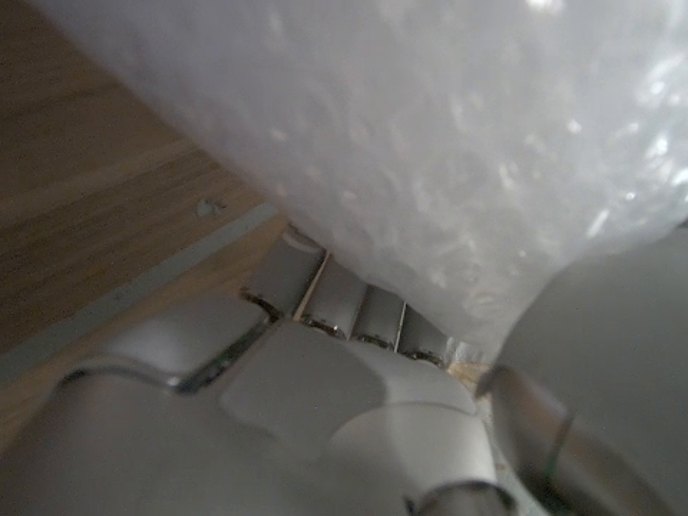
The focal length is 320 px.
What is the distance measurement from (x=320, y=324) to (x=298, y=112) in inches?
2.04

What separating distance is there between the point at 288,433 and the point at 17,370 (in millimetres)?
268

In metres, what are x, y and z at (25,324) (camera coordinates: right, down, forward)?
(-0.193, 0.039, 0.229)

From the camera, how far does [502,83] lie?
0.06 meters

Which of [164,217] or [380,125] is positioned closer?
[380,125]

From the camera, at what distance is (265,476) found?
0.168 ft

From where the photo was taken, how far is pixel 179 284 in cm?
29.3

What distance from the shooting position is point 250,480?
5.0cm

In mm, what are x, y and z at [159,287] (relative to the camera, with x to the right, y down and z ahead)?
(-144, 23, 282)

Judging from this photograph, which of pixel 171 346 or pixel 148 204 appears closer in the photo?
pixel 171 346

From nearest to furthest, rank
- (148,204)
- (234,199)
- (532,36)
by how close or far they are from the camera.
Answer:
1. (532,36)
2. (148,204)
3. (234,199)

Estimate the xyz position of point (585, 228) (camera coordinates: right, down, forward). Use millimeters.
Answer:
(52, -6, 62)

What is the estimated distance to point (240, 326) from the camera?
75mm

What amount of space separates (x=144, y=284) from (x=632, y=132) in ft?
0.99

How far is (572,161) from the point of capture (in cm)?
5.7

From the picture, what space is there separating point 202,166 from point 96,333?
0.445ft

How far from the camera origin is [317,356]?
0.07m

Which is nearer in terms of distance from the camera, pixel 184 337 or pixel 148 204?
pixel 184 337

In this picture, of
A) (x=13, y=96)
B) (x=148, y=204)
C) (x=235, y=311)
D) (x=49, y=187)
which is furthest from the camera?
(x=148, y=204)

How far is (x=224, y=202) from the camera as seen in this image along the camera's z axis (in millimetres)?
289

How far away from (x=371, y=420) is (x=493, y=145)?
0.06 meters

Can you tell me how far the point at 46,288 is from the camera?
22.9cm

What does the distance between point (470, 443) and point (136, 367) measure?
63 mm
